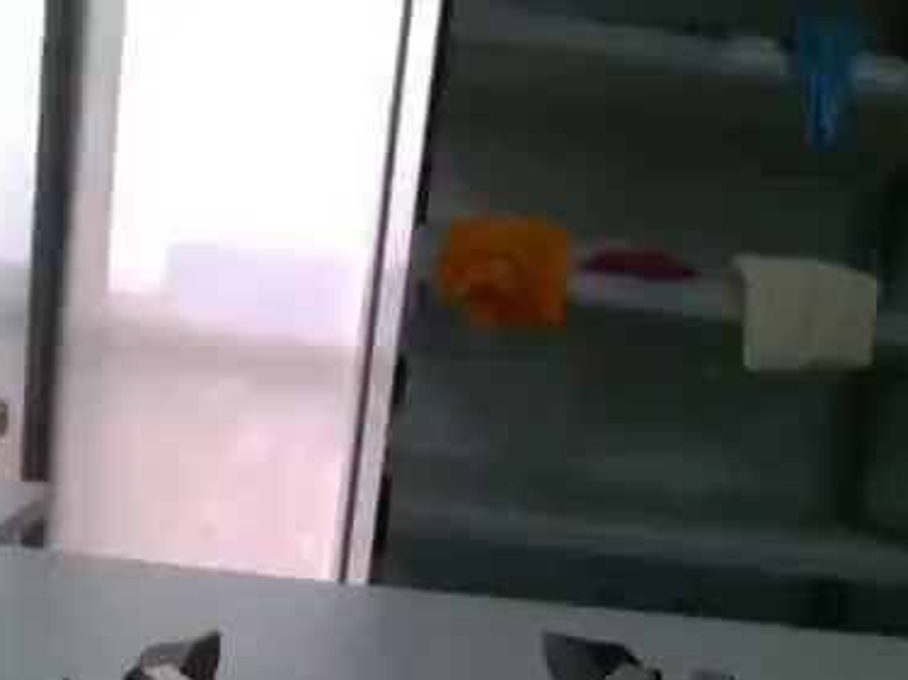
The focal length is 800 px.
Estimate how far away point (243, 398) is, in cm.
174.6
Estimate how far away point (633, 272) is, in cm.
126.5
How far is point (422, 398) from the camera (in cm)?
152.8
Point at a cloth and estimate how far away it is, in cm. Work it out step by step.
Pixel: (809, 301)
Edge pixels: (746, 313), (875, 313)
Size in pixels = 875 - 746 = 129 px
Physical size ≈ 19.2 cm
Depth = focal length * physical size / size in pixels = 800 * 19.2 / 129 = 119.1 cm
